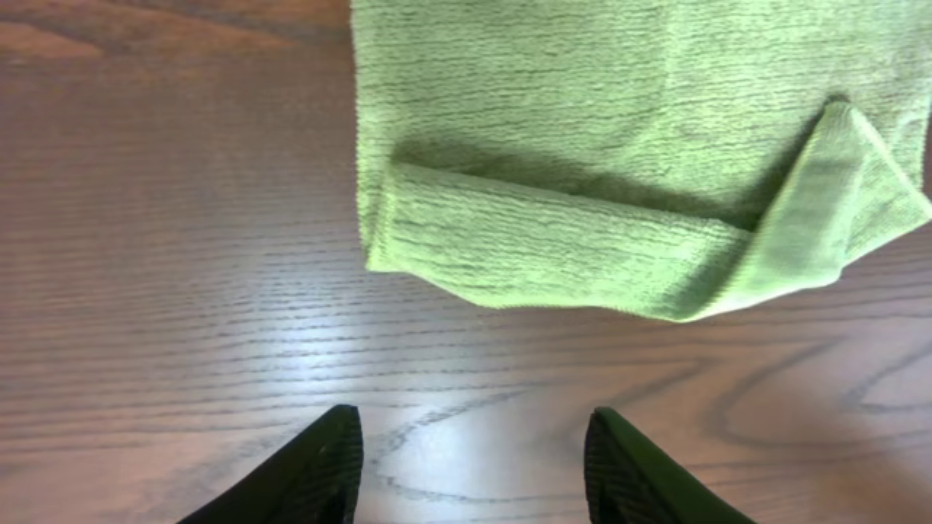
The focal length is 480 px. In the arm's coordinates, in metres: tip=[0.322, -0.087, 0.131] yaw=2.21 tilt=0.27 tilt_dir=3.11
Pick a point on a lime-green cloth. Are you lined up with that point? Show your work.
Lime-green cloth: at (619, 165)
Spot straight below the gripper: (422, 279)
Error right in the image ≈ 0.100 m
Error up in the image ≈ 0.047 m
Image right, in the arm's axes = (cos(yaw), sin(yaw)) = (cos(2.21), sin(2.21)) = (-0.597, 0.803)
Image up, in the arm's axes = (-sin(yaw), cos(yaw)) = (-0.803, -0.597)
Move = error right · image right + error up · image up = 0.100 · (-0.597, 0.803) + 0.047 · (-0.803, -0.597) = (-0.097, 0.052) m
Target = tip + move = (0.322, -0.087) + (-0.097, 0.052) = (0.225, -0.035) m
Distance to move = √((-0.097)² + 0.052²) = 0.110 m
Lined up (within 0.02 m)? 0.110 ≥ 0.02, so no
